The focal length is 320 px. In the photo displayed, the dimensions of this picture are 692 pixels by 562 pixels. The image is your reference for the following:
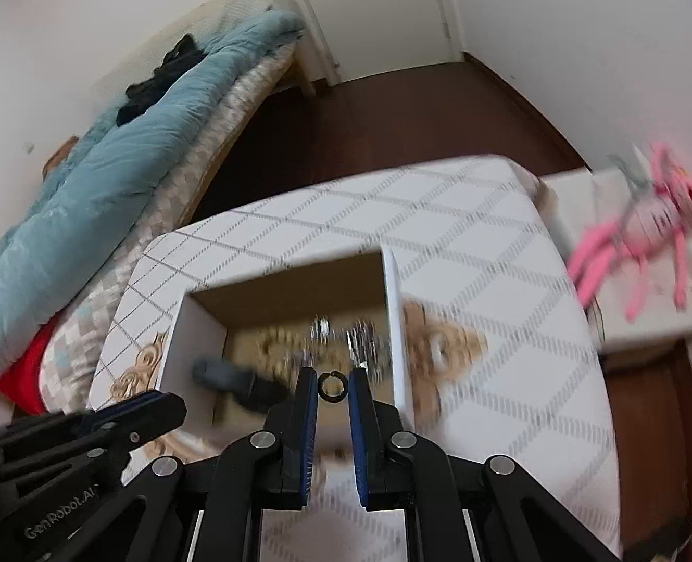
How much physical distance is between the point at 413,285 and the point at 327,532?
0.209 meters

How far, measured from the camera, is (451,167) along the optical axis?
354mm

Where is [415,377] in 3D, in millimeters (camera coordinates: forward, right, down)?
(226, 52, 70)

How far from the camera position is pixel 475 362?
0.716 ft

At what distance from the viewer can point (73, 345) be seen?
1.176ft

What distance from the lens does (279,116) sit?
178.4 centimetres

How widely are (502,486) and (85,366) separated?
0.540 meters

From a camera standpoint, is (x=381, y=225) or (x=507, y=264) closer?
(x=507, y=264)

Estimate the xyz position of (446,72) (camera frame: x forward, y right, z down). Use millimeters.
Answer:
(1618, 634, -1300)

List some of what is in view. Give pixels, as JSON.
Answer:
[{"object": "dark ring", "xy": [332, 387]}]

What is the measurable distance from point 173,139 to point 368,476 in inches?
28.42

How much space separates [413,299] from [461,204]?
124 mm

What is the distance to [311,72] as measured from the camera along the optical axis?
1.792 metres

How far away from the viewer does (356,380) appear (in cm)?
11.0

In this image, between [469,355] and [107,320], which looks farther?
[107,320]

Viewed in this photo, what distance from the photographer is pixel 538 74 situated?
2.852 feet

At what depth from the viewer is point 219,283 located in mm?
243

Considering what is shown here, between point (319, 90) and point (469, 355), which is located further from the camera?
point (319, 90)
